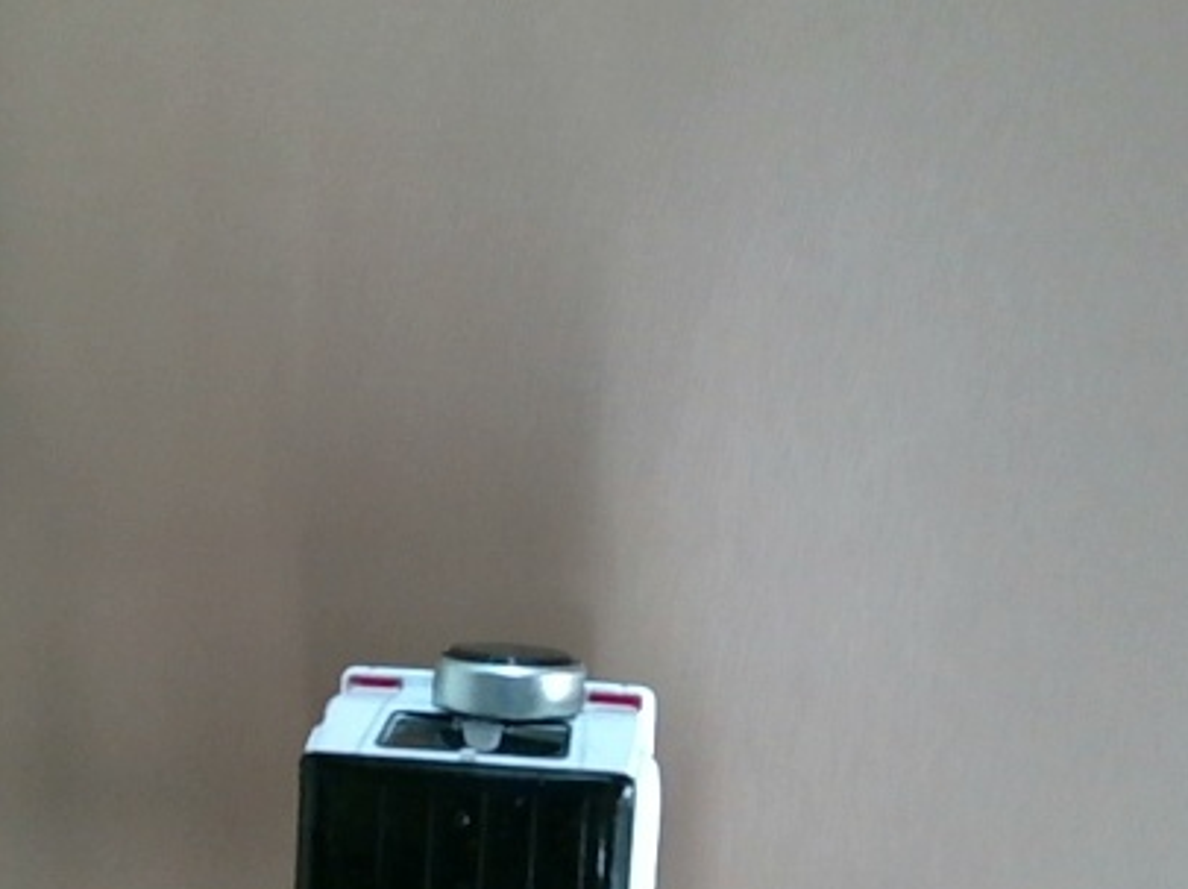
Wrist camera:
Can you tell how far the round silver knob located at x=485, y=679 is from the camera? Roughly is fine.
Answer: Estimated at 14 cm.
